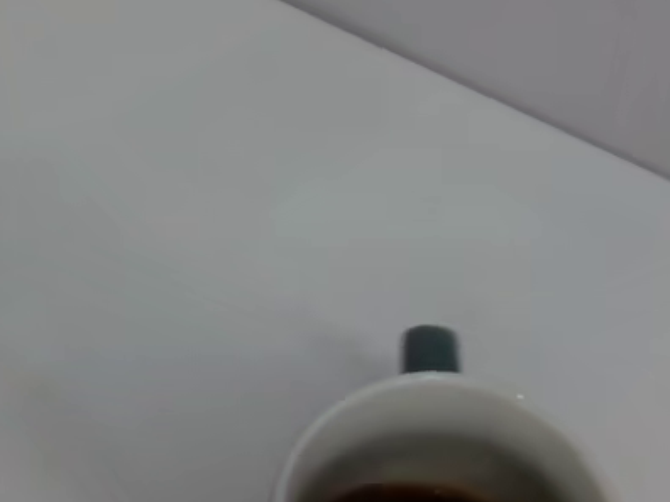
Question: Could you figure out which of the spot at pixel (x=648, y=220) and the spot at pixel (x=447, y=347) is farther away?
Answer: The spot at pixel (x=648, y=220)

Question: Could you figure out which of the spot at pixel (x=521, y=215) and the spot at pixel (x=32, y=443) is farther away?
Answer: The spot at pixel (x=521, y=215)

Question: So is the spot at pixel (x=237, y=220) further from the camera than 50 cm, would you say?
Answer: No

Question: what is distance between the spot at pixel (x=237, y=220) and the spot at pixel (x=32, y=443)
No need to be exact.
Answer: About 12 cm

